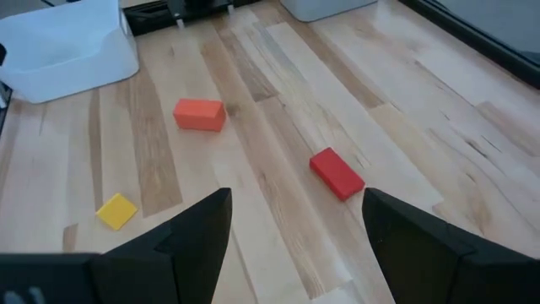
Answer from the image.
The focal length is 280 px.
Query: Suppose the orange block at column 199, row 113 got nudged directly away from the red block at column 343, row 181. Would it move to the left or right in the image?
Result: left
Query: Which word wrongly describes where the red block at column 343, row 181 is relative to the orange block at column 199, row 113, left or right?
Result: left
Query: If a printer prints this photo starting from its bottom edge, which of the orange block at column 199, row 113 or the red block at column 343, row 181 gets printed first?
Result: the red block
